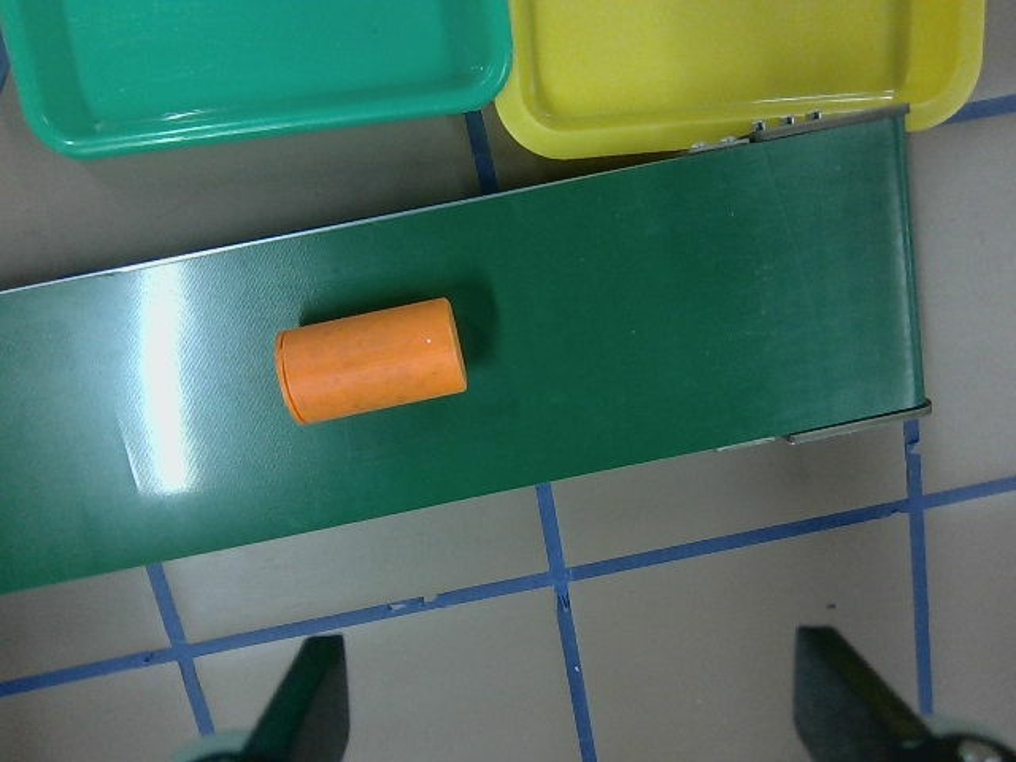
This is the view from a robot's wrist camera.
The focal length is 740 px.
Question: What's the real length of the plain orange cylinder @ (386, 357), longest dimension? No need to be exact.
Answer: At full length, the plain orange cylinder @ (386, 357) measures close to 8 centimetres.

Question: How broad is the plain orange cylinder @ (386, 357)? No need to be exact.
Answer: Side to side, the width of the plain orange cylinder @ (386, 357) is about 4 centimetres.

